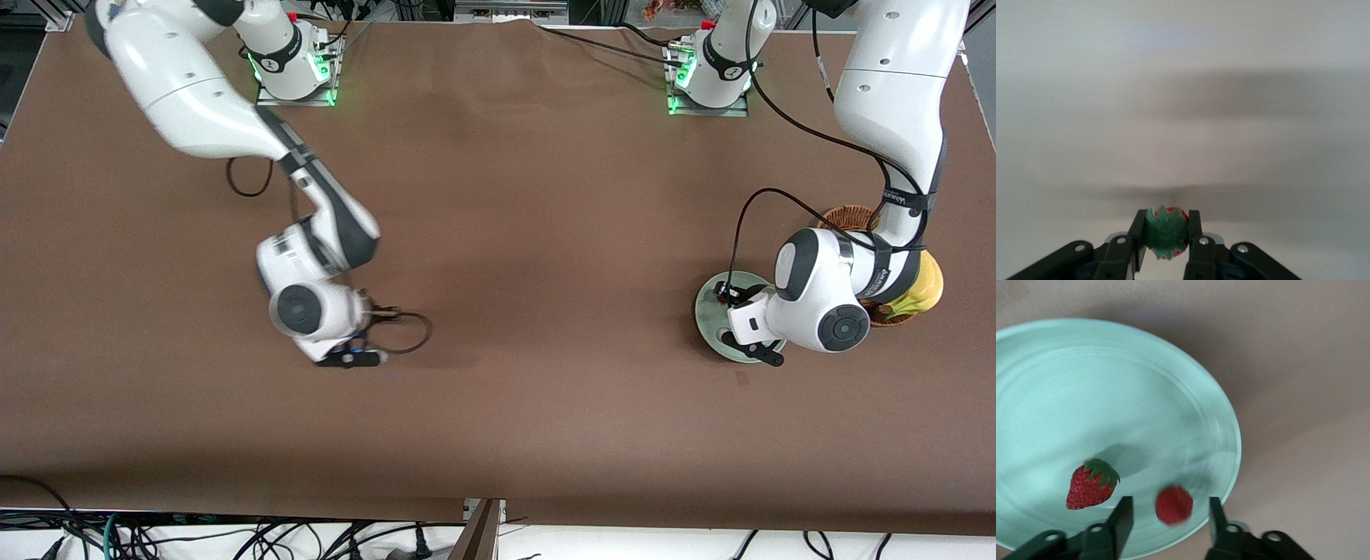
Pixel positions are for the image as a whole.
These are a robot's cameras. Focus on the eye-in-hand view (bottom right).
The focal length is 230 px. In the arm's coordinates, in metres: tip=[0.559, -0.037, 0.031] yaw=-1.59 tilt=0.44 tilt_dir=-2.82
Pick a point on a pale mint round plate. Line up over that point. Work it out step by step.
Pale mint round plate: at (1066, 385)
Spot straight below the gripper: (1168, 490)
Offset right in the picture ≈ -0.060 m
Offset up in the picture ≈ 0.086 m
Picture right, in the arm's axes = (cos(yaw), sin(yaw)) = (cos(-1.59), sin(-1.59)) = (-0.019, -1.000)
Picture up, in the arm's axes = (-sin(yaw), cos(yaw)) = (1.000, -0.019)
Move = offset right * picture right + offset up * picture up = -0.060 * (-0.019, -1.000) + 0.086 * (1.000, -0.019) = (0.087, 0.058) m
Goal = tip + move = (0.559, -0.037) + (0.087, 0.058) = (0.646, 0.021) m
Length of the move = sqrt(0.087^2 + 0.058^2) = 0.105 m
Lined up before the move (within 0.02 m)? 0.105 >= 0.02, so no
